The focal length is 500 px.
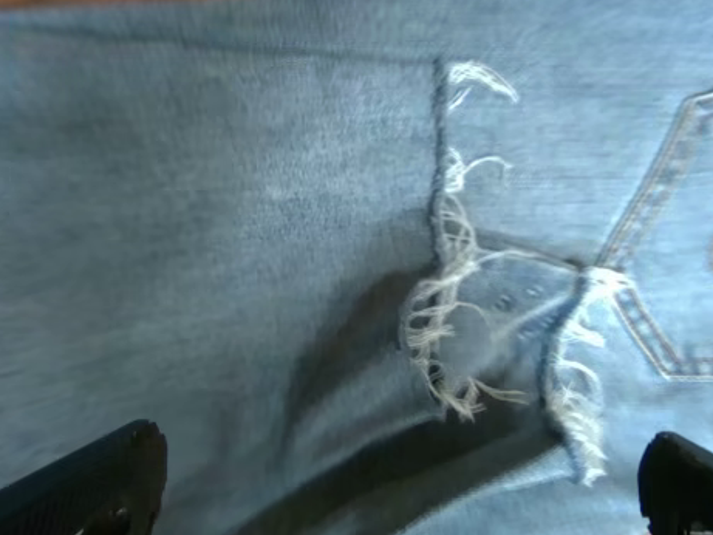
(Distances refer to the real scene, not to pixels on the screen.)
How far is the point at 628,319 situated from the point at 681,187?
5.8 centimetres

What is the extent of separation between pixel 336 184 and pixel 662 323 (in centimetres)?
15.3

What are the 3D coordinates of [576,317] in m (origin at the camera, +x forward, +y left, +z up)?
(0.200, -0.091, -0.021)

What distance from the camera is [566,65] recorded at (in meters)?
0.170

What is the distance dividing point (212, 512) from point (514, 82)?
20.4cm

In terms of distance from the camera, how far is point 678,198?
189mm

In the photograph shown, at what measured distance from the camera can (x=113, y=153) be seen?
0.166 m

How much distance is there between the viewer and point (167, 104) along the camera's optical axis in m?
0.163

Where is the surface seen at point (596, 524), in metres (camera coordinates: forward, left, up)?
(0.237, -0.119, -0.128)

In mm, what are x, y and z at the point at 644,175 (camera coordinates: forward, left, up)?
(184, -112, 36)

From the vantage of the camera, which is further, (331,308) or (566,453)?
(566,453)

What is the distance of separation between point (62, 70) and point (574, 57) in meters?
0.164

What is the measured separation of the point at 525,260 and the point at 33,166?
169 millimetres

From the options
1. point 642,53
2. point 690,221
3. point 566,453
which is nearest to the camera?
point 642,53

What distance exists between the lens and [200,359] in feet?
0.621

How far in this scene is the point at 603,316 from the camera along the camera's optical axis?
0.201 metres

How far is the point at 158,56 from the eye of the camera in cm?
15.8

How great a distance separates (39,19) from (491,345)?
18.4cm

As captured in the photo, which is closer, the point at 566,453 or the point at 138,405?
the point at 138,405

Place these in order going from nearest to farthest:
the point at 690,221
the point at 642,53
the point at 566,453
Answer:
the point at 642,53 < the point at 690,221 < the point at 566,453

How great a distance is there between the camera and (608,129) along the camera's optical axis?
178 millimetres

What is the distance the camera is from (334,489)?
212 millimetres
